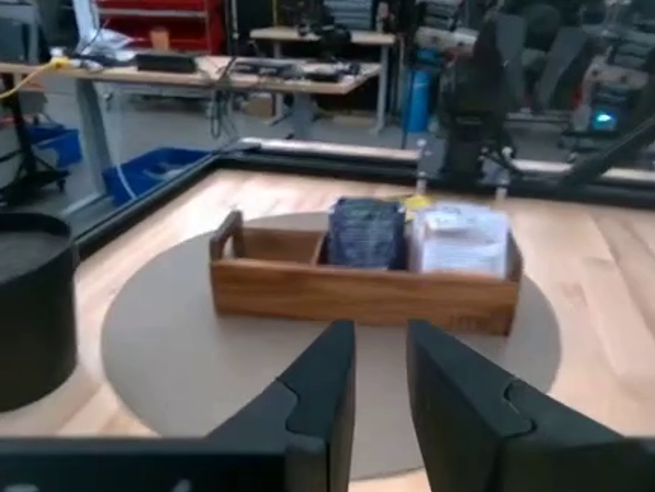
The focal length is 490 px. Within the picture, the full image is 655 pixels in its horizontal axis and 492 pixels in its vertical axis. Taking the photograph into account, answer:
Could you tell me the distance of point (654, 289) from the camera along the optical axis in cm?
44.9

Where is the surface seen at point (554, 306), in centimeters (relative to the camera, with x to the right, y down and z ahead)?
(19.9, 5.3, 42.1)

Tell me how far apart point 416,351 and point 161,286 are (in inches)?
15.42

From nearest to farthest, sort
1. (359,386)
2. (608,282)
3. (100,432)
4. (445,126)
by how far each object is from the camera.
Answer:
1. (100,432)
2. (359,386)
3. (608,282)
4. (445,126)

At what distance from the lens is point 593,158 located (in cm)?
62.3

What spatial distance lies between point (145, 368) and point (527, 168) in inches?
23.53

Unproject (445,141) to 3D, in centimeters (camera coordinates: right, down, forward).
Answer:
(16.2, -14.3, 67.0)

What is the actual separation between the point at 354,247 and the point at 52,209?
2741mm

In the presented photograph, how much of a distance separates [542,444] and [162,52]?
244.7 cm

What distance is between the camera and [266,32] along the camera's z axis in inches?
149.52

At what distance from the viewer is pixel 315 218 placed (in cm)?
58.3

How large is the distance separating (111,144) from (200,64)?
1.45 m

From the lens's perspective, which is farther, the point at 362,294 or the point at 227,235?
the point at 227,235

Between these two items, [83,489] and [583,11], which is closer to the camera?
[83,489]

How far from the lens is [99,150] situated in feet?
9.11

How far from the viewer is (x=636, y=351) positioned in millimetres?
366

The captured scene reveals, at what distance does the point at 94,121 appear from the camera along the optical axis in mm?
2694

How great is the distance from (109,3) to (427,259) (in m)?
4.96

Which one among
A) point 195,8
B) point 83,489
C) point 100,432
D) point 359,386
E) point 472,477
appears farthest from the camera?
point 195,8

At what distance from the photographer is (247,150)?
0.78 metres

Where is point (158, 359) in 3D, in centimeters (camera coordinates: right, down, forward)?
(-12.2, 8.2, 35.4)

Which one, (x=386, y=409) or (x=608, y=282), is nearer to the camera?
(x=386, y=409)

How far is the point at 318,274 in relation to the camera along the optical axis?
377mm
